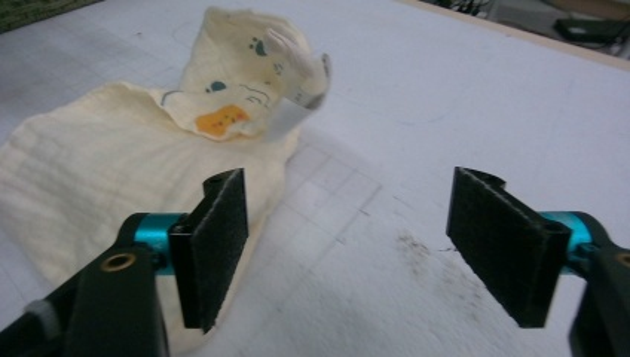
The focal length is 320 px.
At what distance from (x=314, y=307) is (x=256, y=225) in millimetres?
53

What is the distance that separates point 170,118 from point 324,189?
10.3 centimetres

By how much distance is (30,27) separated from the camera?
330 millimetres

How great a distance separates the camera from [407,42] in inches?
12.73

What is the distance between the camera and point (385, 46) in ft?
1.038

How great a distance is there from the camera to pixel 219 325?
0.146 meters

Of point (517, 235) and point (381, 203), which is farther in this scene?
point (381, 203)

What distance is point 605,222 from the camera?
0.186 metres

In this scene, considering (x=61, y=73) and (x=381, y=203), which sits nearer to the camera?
(x=381, y=203)

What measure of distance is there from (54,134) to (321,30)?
10.09 inches

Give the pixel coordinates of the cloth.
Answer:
(95, 171)

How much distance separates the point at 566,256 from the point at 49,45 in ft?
1.366

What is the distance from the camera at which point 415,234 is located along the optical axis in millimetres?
179

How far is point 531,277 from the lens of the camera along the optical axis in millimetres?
65

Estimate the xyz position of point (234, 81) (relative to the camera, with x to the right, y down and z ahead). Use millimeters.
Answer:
(-50, -60, 199)

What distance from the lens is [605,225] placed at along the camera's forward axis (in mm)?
185

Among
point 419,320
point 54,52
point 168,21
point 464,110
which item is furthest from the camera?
point 168,21

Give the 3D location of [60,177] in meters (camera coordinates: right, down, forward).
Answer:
(-0.129, 0.000, 0.162)
